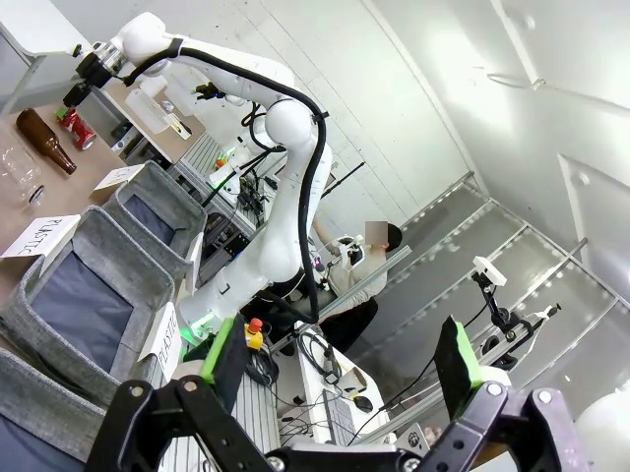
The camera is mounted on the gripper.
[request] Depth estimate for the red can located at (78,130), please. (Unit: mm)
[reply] About 736 millimetres.
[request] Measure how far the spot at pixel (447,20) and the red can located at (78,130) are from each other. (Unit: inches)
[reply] About 107.8 inches.
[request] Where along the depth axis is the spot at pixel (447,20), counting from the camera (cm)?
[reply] About 233.2 centimetres.
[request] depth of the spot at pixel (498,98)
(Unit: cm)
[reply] About 250.4 centimetres.
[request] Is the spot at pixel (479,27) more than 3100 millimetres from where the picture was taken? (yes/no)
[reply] No.
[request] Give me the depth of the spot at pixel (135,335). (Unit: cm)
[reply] About 56.3 centimetres.
